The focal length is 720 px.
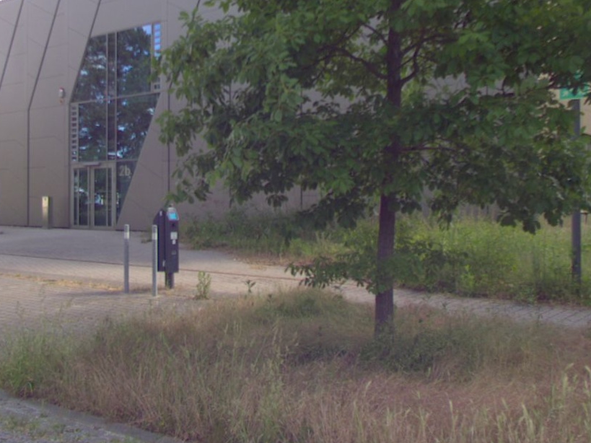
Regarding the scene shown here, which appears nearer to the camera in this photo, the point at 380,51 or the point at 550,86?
the point at 550,86

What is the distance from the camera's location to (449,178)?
6258 millimetres

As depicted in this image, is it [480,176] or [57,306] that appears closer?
[480,176]

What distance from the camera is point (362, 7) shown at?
17.0ft

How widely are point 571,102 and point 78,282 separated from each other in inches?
371

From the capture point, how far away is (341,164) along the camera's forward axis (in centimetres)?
548

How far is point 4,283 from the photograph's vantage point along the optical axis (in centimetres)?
1288

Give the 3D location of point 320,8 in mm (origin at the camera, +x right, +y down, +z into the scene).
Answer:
(171, -1485, 5182)

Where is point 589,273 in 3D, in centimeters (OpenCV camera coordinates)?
(418, 71, 1126)

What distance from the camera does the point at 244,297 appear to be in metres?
10.5

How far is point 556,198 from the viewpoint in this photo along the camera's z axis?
6.42 metres

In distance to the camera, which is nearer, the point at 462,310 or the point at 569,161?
the point at 569,161

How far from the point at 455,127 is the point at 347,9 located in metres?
1.14

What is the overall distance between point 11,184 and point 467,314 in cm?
2551

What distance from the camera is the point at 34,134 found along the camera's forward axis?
2898cm

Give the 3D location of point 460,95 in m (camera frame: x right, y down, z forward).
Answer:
(1.14, -0.87, 5.27)

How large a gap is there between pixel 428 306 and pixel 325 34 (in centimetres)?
510

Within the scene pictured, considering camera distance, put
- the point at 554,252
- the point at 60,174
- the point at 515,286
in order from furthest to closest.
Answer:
the point at 60,174 → the point at 554,252 → the point at 515,286

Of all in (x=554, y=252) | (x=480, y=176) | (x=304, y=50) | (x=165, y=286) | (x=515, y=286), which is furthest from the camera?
(x=554, y=252)

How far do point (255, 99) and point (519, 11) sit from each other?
6.92ft

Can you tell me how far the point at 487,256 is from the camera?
11.9 m

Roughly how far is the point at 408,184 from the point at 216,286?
22.4ft

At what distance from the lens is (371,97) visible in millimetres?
7363
